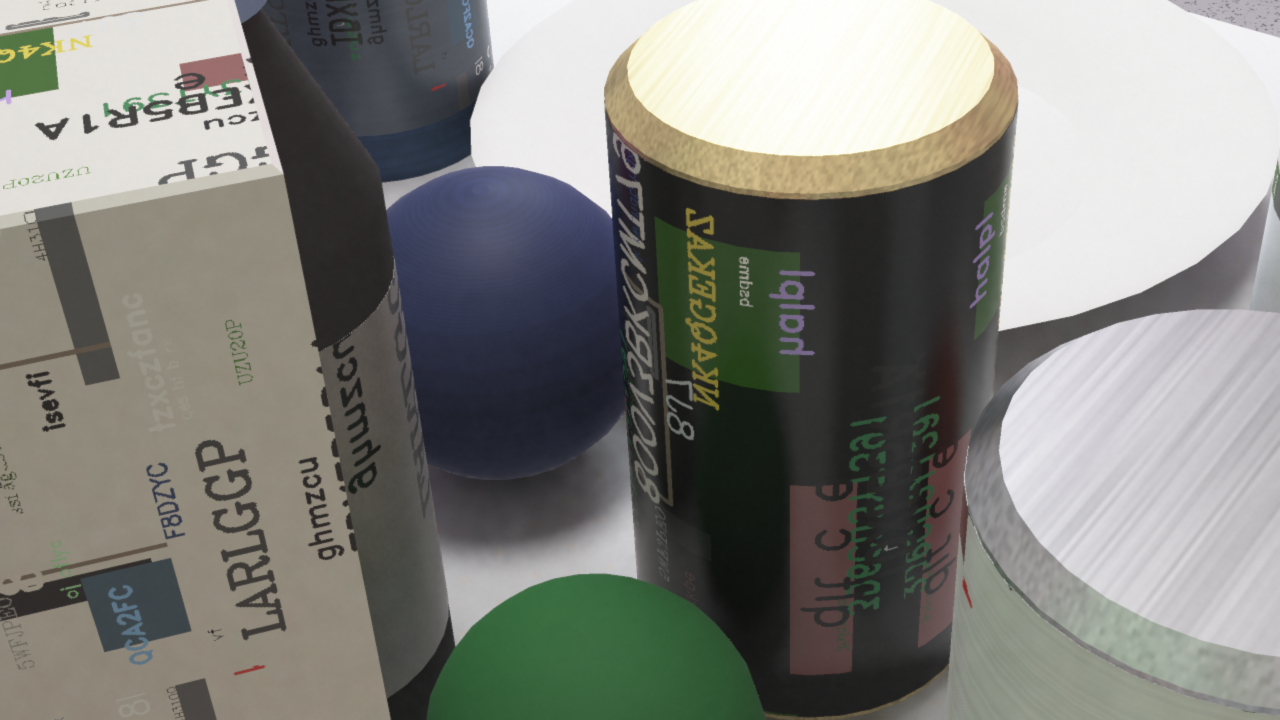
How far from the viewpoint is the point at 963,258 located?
0.281 m

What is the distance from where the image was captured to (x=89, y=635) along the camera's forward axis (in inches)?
7.06

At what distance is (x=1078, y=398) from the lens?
23.6 cm

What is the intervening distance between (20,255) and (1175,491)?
0.453 ft

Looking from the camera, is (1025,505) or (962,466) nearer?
(1025,505)

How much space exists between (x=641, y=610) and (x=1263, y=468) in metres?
0.103

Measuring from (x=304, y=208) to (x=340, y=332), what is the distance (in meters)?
0.022

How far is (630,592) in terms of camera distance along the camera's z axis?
29.1 cm

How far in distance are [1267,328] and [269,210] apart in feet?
0.483

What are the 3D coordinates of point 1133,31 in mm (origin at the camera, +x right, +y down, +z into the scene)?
(140, -93, 514)

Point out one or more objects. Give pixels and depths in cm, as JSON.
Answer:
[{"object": "can", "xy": [809, 325], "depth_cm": 27.8}]

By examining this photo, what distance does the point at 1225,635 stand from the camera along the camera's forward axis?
0.202 metres

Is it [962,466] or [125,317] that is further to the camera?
[962,466]

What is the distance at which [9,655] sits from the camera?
0.583 feet

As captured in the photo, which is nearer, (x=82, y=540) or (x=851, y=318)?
(x=82, y=540)

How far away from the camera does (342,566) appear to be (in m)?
0.184

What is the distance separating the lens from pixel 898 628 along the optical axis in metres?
0.323

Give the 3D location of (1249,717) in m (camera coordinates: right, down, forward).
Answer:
(0.067, 0.039, 0.200)
